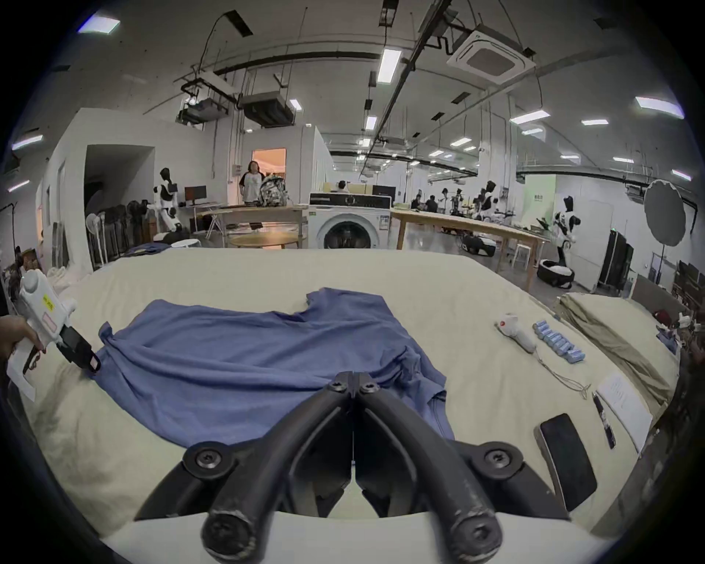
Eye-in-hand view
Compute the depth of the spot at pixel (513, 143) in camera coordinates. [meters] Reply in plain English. 4.24 meters from the camera.
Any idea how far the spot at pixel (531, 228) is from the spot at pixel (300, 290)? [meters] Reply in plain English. Roughly 4.97 meters.
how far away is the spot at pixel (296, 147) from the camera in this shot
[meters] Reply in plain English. Depth: 5.21 meters.
